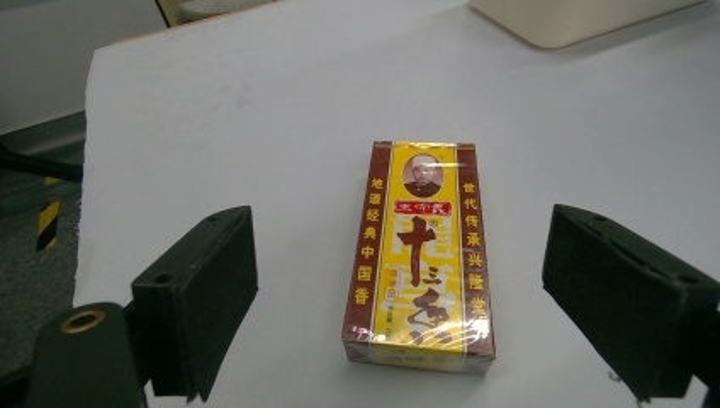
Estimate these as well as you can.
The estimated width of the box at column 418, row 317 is 5.7 cm.
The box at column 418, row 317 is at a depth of 14.8 cm.
